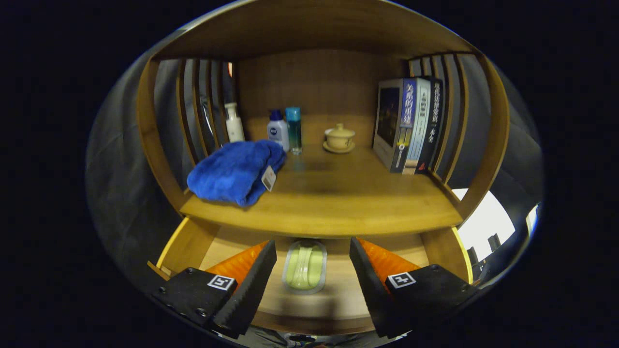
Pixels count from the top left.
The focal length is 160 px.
the pale green packet at 303,266 depth from viewpoint: 0.227 m
farther item, pixel 212,114 vs the drawer at 334,284: Pixel 212,114
farthest of the countertop at 329,207 and the lidded cup at 339,137: The lidded cup
the blue towel at 234,171 depth: 0.247 m
pixel 333,117 distance from viewpoint: 0.457 m
larger camera distance pixel 376,148 or pixel 258,182: Pixel 376,148
